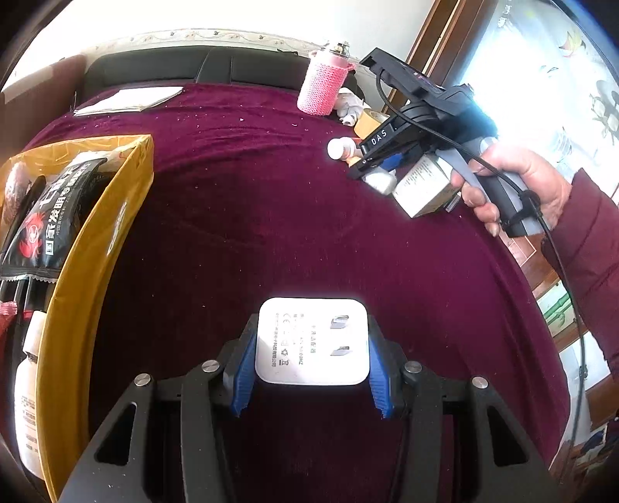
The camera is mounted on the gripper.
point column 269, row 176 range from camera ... 0.216 meters.
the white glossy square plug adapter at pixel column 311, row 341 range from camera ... 0.093 meters.
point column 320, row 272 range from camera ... 0.160 meters.
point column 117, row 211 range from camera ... 0.108 meters.
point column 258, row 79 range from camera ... 1.006 meters.
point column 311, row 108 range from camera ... 0.407 meters.
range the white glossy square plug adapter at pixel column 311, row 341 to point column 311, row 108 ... 0.464 meters.
